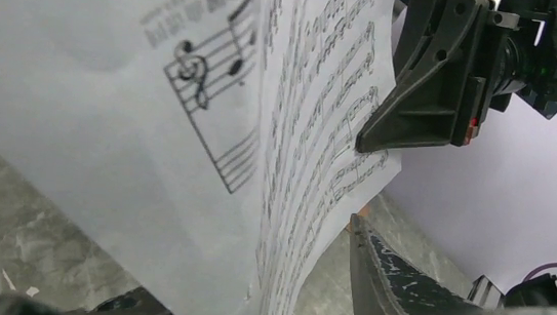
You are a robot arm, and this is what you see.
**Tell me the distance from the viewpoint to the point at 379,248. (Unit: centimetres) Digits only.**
10.5

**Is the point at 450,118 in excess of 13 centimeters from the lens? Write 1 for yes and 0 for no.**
1

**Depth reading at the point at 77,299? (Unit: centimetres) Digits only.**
31.6

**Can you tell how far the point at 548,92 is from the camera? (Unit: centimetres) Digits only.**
33.9

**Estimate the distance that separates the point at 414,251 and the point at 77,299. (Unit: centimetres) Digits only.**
50.4

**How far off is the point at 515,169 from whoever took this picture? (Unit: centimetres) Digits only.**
70.8

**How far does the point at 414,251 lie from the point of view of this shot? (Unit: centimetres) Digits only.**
67.3

